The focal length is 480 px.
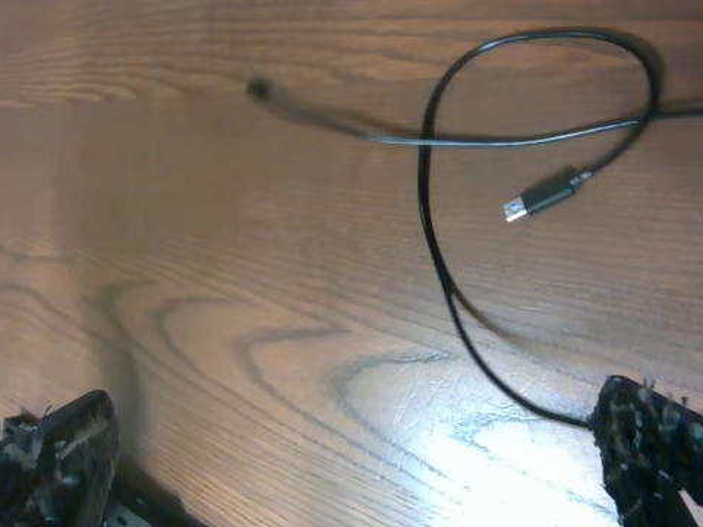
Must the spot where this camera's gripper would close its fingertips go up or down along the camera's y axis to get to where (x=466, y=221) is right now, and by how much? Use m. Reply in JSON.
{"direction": "up", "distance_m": 0.061}

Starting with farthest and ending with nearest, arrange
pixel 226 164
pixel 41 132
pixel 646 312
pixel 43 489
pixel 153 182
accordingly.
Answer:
pixel 41 132 → pixel 153 182 → pixel 226 164 → pixel 646 312 → pixel 43 489

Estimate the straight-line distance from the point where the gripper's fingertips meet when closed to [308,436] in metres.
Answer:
0.282

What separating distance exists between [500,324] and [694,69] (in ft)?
0.548

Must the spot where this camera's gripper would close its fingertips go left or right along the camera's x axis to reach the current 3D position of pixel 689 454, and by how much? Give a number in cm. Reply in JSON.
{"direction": "right", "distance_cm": 5.2}

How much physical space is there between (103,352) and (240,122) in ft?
0.942

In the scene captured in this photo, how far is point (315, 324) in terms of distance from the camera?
0.358 metres

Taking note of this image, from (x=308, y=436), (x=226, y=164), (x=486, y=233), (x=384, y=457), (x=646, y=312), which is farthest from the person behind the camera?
(x=226, y=164)

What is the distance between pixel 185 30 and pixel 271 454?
39.3 cm

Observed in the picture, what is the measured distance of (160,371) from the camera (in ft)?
1.467

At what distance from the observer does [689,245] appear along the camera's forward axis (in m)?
0.242

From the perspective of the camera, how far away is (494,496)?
287mm

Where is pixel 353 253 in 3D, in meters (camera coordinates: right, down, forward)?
(0.002, -0.007, 0.343)

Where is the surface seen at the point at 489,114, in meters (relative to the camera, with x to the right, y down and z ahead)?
(0.086, -0.093, 0.296)

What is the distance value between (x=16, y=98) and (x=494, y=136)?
2.088 feet

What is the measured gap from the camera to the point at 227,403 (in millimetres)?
401

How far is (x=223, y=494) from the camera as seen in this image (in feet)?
1.316

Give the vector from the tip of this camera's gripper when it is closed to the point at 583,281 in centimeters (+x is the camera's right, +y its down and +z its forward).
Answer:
(13.1, -2.4, 17.2)

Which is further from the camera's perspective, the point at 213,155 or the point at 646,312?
the point at 213,155

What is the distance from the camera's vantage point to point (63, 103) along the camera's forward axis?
0.554 meters

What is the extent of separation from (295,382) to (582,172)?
0.804 ft

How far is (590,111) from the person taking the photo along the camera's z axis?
0.876 feet

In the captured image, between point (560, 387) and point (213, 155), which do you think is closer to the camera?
point (560, 387)

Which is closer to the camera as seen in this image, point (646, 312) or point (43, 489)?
point (43, 489)

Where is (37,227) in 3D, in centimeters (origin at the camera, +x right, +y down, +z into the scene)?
(-38.8, -4.4, 57.6)

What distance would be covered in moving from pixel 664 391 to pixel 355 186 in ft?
0.731

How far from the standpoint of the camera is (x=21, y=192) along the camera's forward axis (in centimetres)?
59.9
